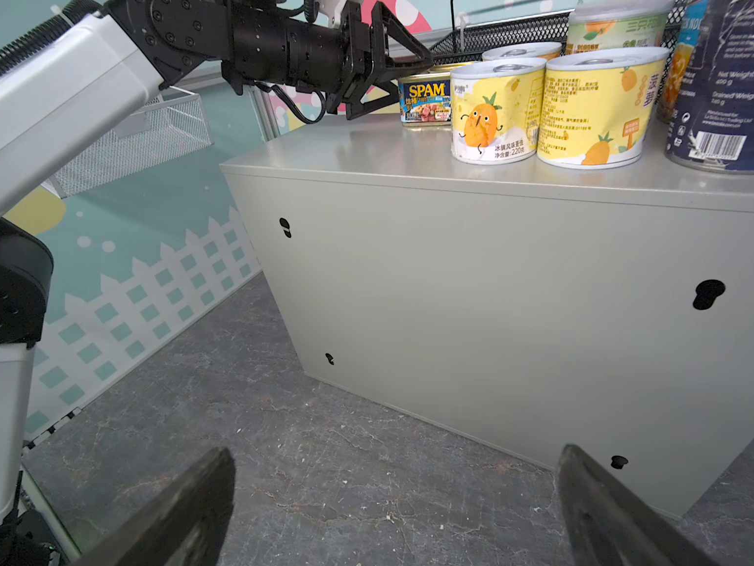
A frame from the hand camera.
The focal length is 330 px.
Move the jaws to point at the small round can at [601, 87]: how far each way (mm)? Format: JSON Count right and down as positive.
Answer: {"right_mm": 137, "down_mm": -96}
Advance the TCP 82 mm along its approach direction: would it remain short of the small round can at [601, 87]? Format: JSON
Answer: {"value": true}
